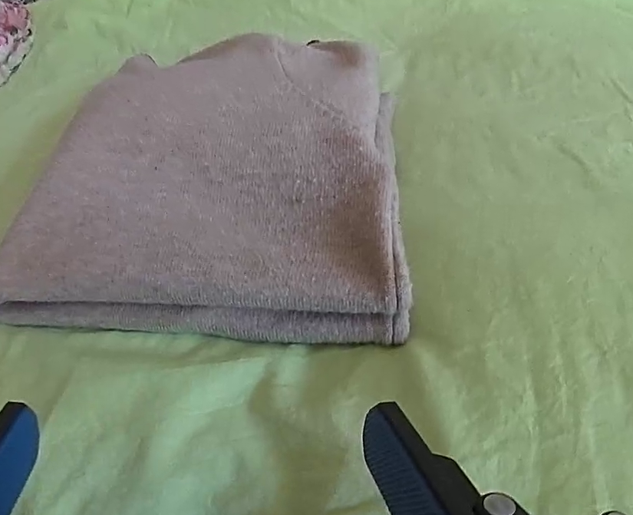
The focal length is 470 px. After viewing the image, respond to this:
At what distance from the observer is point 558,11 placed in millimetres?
484

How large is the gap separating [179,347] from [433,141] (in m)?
0.23

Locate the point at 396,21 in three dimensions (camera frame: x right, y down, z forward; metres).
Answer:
(0.109, -0.277, 0.510)

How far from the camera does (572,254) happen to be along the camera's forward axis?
218 mm

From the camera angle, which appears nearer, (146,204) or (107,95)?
(146,204)

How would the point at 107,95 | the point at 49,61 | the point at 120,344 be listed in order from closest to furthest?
1. the point at 120,344
2. the point at 107,95
3. the point at 49,61

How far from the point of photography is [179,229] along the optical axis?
0.777ft

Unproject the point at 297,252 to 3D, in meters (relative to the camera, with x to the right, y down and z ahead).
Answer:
(-0.009, -0.002, 0.226)

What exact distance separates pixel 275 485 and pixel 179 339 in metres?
0.09

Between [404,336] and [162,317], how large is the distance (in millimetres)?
117

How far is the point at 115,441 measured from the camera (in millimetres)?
188

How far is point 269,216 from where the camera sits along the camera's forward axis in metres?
0.24

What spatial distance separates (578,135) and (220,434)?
310 mm

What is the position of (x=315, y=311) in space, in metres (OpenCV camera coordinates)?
(0.000, 0.024, 0.215)

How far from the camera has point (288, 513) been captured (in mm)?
163

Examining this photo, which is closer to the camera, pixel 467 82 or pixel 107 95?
pixel 107 95

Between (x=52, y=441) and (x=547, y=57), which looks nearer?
(x=52, y=441)

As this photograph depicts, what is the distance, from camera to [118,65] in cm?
54.7

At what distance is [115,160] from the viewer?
265mm

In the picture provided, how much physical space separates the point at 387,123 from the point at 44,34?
0.61m

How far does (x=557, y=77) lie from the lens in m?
0.38

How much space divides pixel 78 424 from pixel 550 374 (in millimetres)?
214

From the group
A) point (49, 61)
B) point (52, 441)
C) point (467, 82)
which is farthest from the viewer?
point (49, 61)
